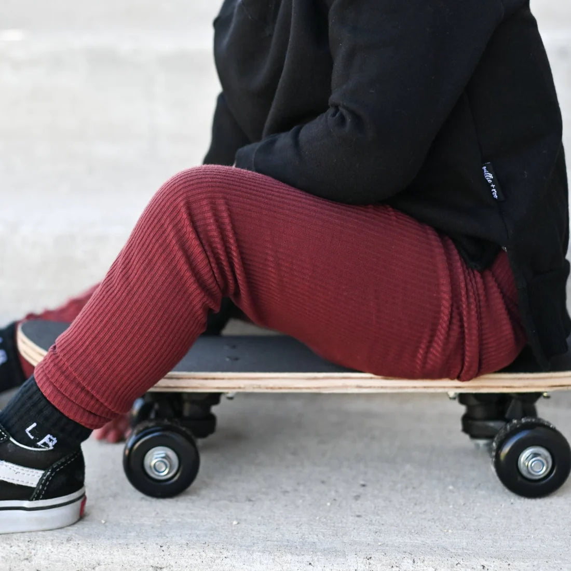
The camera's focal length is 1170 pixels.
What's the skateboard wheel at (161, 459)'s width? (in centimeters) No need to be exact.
5 centimeters, roughly.
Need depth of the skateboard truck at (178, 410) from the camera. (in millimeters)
It's about 840 millimeters away.
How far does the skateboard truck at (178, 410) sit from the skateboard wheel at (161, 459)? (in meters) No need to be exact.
approx 0.07 meters
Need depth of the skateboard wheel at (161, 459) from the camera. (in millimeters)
Estimated at 773 millimeters.
